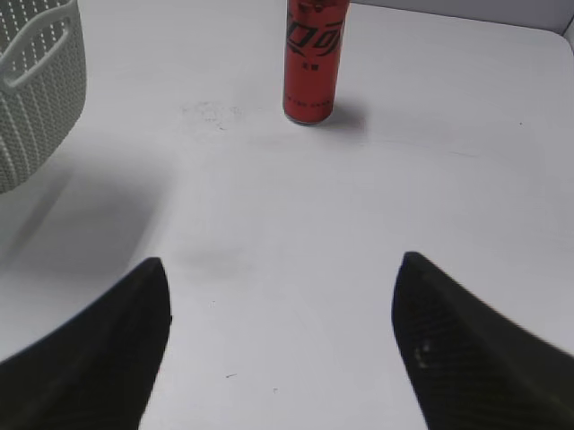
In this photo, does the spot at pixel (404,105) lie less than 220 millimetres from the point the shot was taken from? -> nope
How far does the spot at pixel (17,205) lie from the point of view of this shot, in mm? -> 397
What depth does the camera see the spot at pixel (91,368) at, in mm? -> 73
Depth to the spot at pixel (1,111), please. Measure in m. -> 0.252
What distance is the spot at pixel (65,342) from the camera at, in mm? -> 78
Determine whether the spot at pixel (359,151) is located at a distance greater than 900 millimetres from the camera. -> nope
